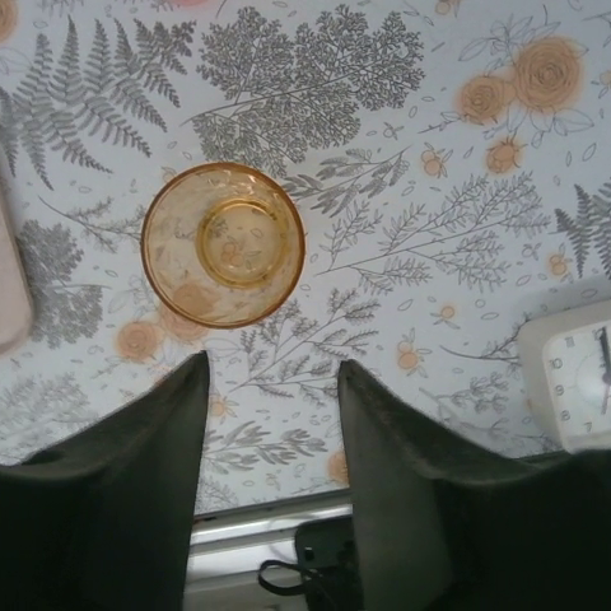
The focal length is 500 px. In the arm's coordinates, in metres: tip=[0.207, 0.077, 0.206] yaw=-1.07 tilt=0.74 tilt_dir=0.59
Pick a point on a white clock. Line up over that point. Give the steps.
White clock: pixel (602, 363)
Where the gripper would land: (299, 293)
Offset right in the image ≈ 0.192 m
Offset up in the image ≈ -0.038 m
Image right, in the arm's axes = (cos(yaw), sin(yaw)) = (cos(-1.07), sin(-1.07)) = (0.480, -0.877)
Image up, in the arm's axes = (-sin(yaw), cos(yaw)) = (0.877, 0.480)
Move = offset right · image right + offset up · image up = 0.192 · (0.480, -0.877) + (-0.038) · (0.877, 0.480) = (0.059, -0.187) m
Goal = tip + move = (0.207, 0.077) + (0.059, -0.187) = (0.266, -0.110) m
Distance to move = √(0.059² + (-0.187)²) = 0.196 m
Already lined up (within 0.02 m)? 0.196 ≥ 0.02, so no
